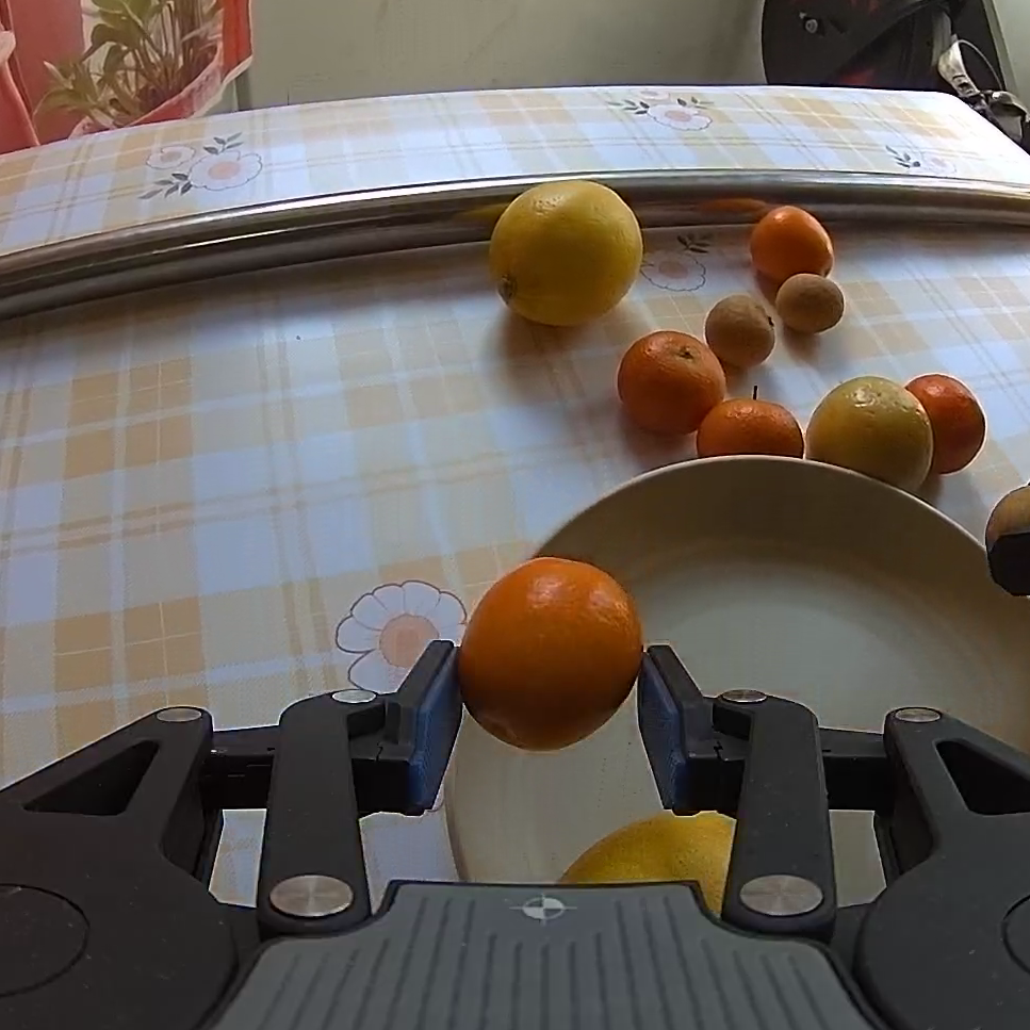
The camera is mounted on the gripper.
Q1. Calculate the distance from the orange at (551, 649) to the yellow citrus at (647, 851). (in m) Answer in a sentence.
A1. From the orange at (551, 649) to the yellow citrus at (647, 851) it is 0.052 metres.

Q2. Any idea how wide the orange at (551, 649) is? (in m) Tell me briefly.
A2. The orange at (551, 649) is approximately 0.032 metres in width.

Q3. What's nearer the camera in this picture, the orange at (551, 649) or the exercise bike at (881, 10)? Answer in a sentence.
A3. Looking at the orange at (551, 649) and the exercise bike at (881, 10), what sits nearer the lens is the orange.

Q4. Which has more distance from the camera: the small brown fruit at (1027, 510) or the cream plate at (828, 606)? Answer in a sentence.
A4. Looking at the cream plate at (828, 606) and the small brown fruit at (1027, 510), the one further back is the cream plate.

